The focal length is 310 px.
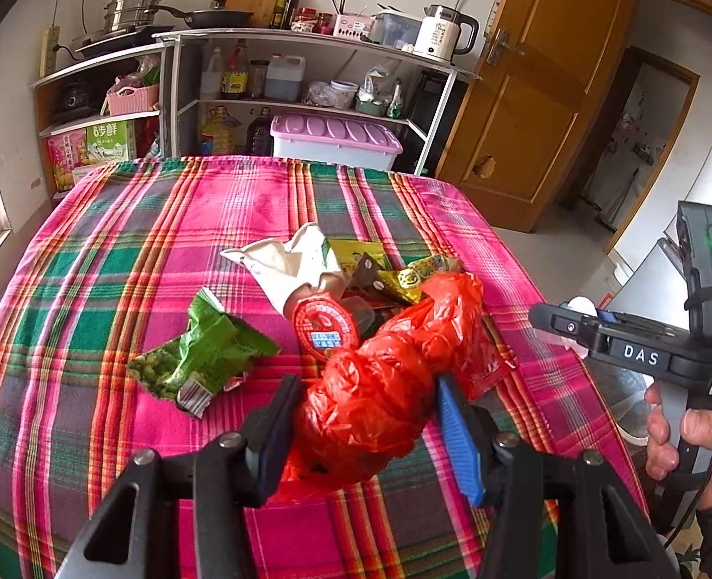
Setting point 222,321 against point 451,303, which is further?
point 222,321

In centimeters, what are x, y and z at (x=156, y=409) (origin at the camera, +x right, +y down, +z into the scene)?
(-11.9, 6.9, 14.4)

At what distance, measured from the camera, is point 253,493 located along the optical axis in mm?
61

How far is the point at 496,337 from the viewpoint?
0.813 ft

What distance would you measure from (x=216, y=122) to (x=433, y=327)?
1.472 meters

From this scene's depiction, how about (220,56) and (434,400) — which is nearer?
(434,400)

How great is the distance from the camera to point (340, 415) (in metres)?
0.094

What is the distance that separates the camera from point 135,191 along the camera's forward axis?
0.285m

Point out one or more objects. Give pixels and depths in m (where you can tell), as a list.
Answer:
- round red-lidded cup (323,326): 0.185 m
- green pea packet (203,358): 0.151 m
- plaid tablecloth (122,266): 0.207 m
- crumpled red plastic bag (412,338): 0.122 m
- white glove (292,266)

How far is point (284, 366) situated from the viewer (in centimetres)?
18.8

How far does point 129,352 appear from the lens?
162mm

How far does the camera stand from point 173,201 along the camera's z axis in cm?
28.4

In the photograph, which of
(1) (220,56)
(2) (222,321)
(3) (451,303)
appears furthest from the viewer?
(1) (220,56)

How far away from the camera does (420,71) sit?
47.71 inches

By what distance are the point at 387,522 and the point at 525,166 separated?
5.372ft

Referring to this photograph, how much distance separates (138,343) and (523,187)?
5.636 ft

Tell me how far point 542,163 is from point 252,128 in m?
1.464

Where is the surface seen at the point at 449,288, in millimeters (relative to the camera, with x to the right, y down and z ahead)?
(43, 0, 138)
